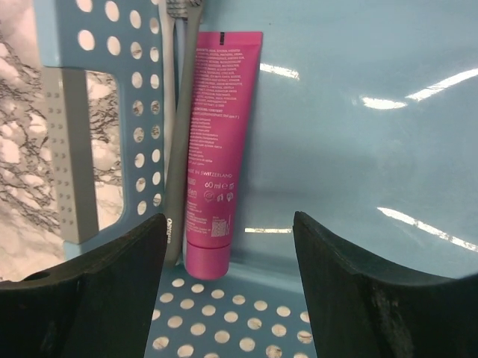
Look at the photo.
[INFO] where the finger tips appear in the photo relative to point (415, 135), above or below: below
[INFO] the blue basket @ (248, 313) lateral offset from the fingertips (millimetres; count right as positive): 10
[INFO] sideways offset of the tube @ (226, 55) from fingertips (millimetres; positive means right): -2
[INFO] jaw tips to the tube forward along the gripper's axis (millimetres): 81
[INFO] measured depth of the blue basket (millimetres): 182
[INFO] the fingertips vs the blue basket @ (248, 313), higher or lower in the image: higher
